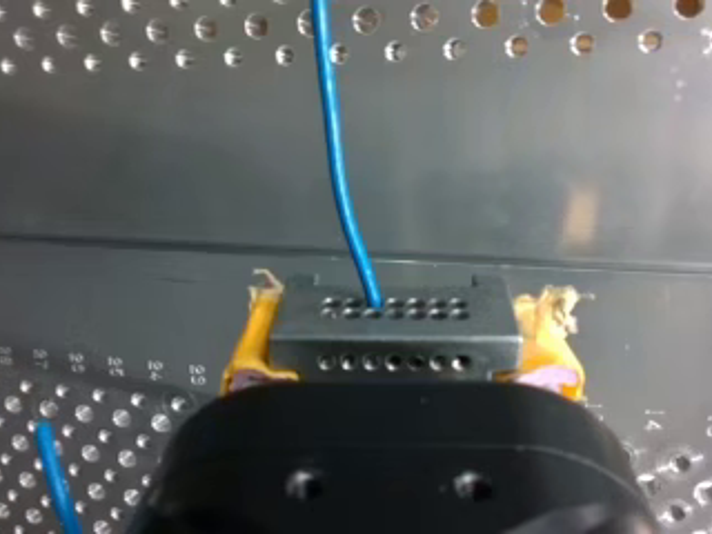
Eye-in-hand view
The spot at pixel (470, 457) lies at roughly 7.6 cm from the camera.
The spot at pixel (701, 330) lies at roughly 21.2 cm from the camera.
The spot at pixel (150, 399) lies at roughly 29.7 cm from the camera.
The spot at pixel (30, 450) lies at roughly 32.7 cm from the camera.
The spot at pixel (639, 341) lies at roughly 22.0 cm from the camera.
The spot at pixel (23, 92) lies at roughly 28.5 cm from the camera.
